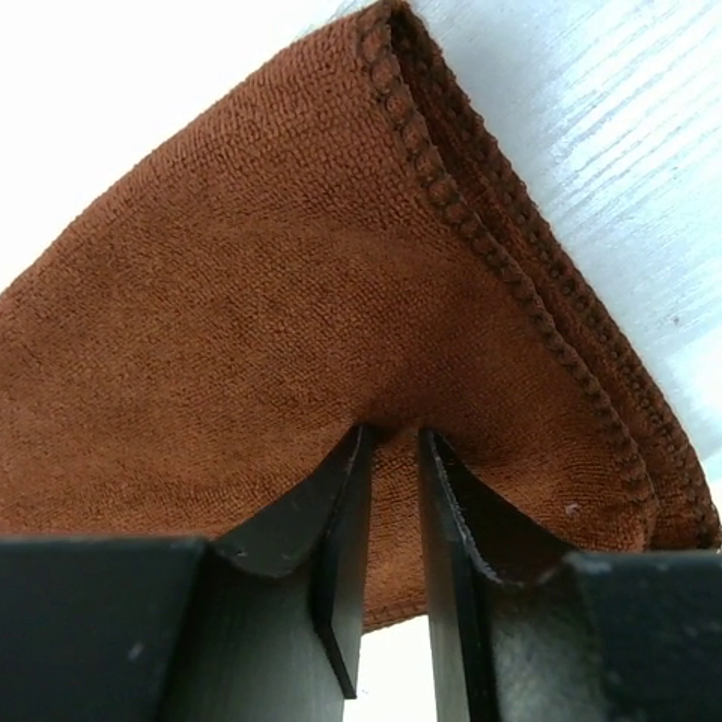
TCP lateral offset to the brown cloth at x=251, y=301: left by 3 cm
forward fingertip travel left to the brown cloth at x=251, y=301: 1 cm
